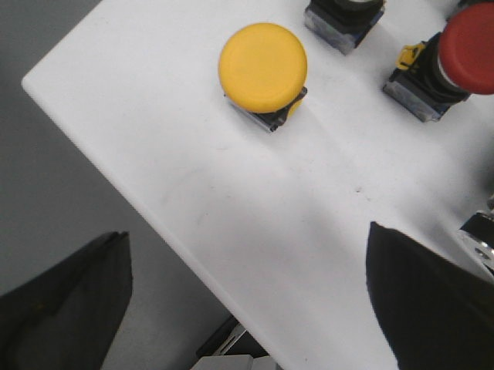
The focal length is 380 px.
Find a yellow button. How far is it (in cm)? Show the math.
Position in the image: (263, 59)
Opposite edges: (262, 23), (262, 112)
Apparent span = 112 - 23 = 89 px
Physical span ≈ 3.8 cm
Distance = focal length × physical span / apparent span = 380 × 3.8 / 89 = 16.2 cm
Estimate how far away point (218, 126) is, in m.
0.236
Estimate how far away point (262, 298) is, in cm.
23.1
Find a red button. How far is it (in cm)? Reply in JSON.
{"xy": [467, 38], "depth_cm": 15.6}
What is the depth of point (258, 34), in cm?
16.1
